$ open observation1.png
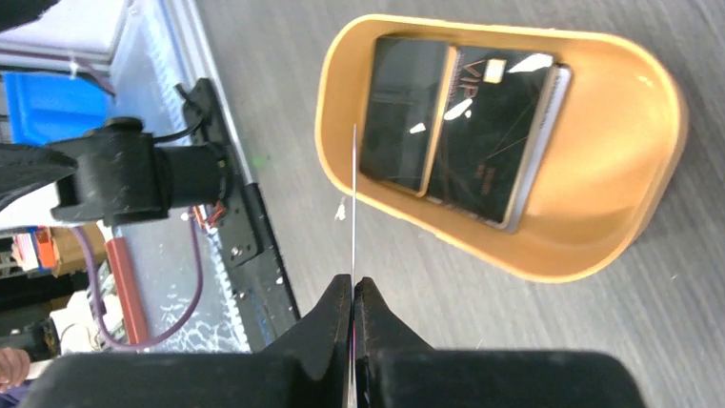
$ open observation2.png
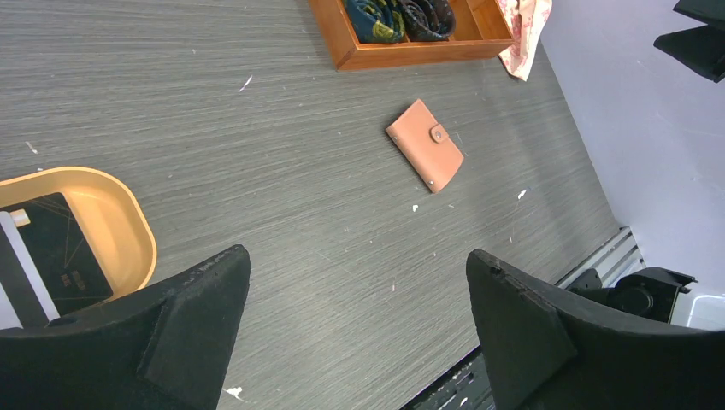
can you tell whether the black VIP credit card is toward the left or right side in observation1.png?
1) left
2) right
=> 2
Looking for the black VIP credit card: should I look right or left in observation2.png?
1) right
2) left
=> 2
